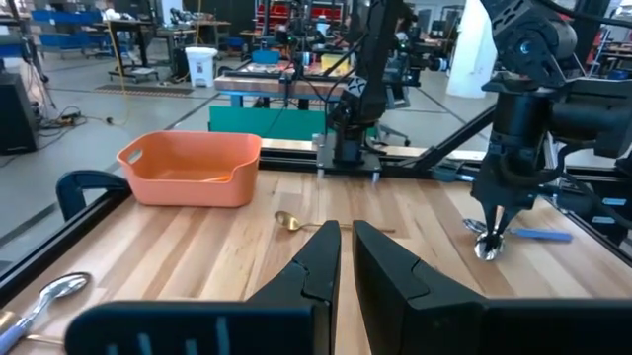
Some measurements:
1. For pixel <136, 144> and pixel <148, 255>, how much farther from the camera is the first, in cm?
About 13.1 centimeters further away.
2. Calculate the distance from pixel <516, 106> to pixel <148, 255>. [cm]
I get 47.5 centimeters.
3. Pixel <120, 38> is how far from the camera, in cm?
Somewhere near 488.2 centimeters.
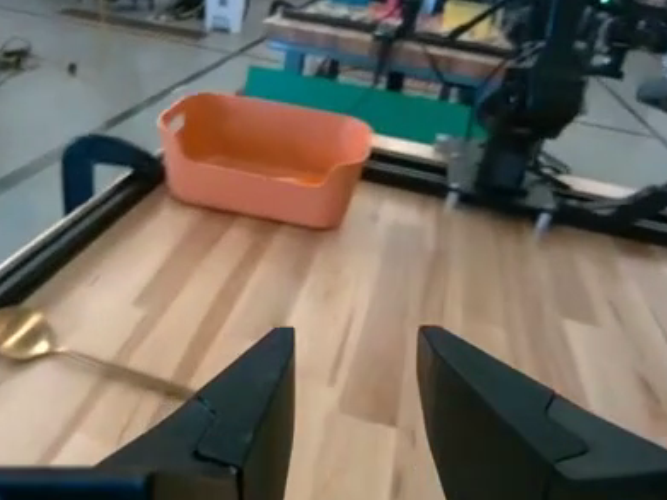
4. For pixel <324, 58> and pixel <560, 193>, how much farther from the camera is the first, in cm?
About 105.6 centimeters further away.
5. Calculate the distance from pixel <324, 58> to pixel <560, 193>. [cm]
I get 121.9 centimeters.
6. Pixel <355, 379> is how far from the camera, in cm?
Somewhere near 38.0 centimeters.
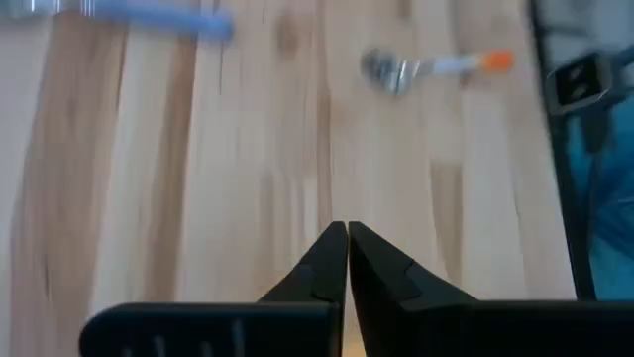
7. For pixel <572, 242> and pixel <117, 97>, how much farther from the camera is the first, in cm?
About 7.5 centimeters further away.
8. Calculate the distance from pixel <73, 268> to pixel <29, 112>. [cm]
I get 9.8 centimeters.
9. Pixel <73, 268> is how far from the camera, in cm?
Somewhere near 18.0 centimeters.
